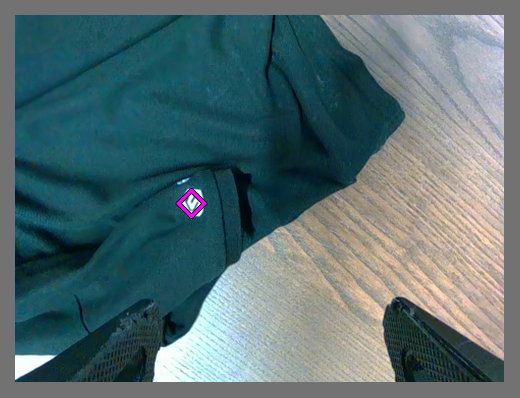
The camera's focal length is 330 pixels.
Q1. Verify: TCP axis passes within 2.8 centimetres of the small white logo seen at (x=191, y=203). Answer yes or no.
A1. No

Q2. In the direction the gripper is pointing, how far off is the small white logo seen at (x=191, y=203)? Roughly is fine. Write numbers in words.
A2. Thirteen centimetres

